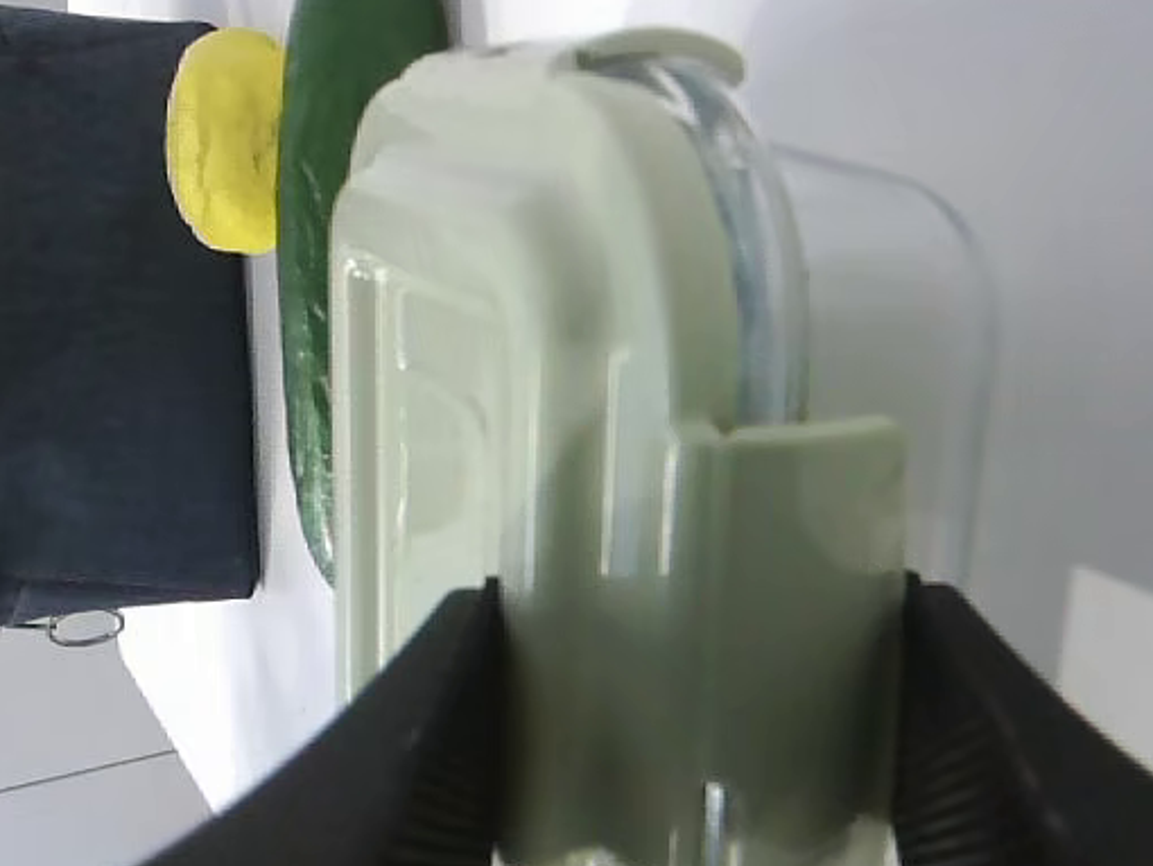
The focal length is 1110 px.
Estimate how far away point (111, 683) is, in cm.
112.8
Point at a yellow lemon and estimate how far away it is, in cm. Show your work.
Pixel: (227, 98)
Endpoints: (217, 246), (228, 27)
Span in pixels = sqrt((228 - 217)^2 + (246 - 27)^2) = 219 px
Real span ≈ 6.7 cm
Distance from the camera = focal length * real span / span in pixels = 1110 * 6.7 / 219 = 34.0 cm
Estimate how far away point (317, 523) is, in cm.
27.7
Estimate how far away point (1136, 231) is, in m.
0.123
